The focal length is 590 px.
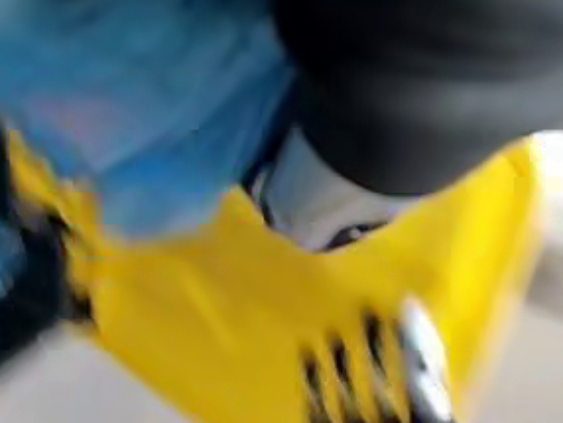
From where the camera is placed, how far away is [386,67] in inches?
2.80

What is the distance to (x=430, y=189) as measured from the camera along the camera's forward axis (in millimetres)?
92

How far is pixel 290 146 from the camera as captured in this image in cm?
9.3

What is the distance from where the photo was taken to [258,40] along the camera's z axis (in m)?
0.089

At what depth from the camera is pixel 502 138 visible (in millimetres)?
82

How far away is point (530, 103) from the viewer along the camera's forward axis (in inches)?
3.02

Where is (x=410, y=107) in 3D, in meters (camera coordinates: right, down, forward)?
(0.016, -0.013, 0.074)

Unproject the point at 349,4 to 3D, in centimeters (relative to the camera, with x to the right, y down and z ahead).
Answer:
(0.7, -2.3, 6.6)

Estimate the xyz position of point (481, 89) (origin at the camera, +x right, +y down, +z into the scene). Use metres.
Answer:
(0.023, -0.015, 0.073)

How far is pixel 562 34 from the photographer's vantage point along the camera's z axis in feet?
0.221

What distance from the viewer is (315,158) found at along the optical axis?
0.089 m

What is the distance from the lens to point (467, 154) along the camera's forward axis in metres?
0.083
